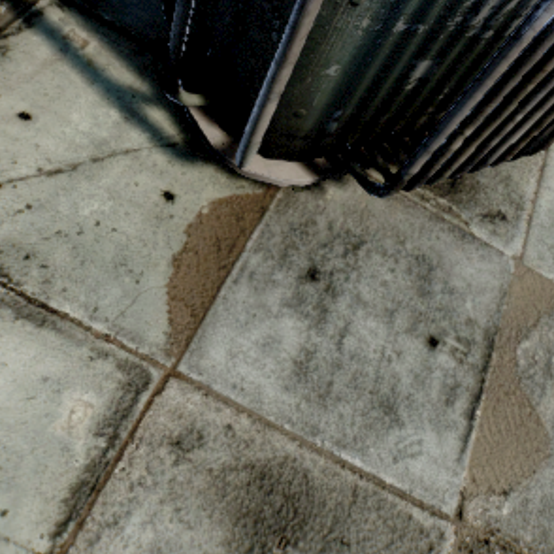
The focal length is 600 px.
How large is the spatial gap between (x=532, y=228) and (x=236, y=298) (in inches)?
101

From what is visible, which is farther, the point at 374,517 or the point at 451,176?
the point at 451,176

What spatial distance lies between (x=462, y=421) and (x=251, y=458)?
4.61 ft

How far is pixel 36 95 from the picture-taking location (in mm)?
3924

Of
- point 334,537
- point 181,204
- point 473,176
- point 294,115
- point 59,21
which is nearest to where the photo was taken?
point 334,537

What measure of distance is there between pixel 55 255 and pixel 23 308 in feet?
1.15

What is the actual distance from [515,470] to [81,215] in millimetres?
3118

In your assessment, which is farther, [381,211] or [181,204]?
[381,211]

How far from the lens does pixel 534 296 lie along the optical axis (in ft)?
14.5

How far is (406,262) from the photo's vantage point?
4221mm

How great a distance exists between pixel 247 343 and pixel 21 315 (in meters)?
1.25

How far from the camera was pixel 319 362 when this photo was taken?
12.2 feet

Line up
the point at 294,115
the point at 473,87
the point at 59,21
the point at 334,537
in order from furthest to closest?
the point at 59,21 > the point at 294,115 > the point at 334,537 > the point at 473,87

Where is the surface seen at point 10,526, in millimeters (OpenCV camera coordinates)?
(-1224, 1151, 2947)

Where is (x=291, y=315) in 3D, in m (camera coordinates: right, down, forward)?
(0.10, 0.23, 3.80)

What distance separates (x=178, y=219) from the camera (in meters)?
3.85

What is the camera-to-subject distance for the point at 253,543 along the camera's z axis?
3.20 metres

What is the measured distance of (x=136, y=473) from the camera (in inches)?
125

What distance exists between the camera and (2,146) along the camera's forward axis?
12.2 ft

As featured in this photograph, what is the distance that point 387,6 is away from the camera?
2.89 m

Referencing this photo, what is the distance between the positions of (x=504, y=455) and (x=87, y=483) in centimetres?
249

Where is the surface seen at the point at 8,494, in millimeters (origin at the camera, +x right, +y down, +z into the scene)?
(-1256, 1021, 2996)

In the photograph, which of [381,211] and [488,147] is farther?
[381,211]
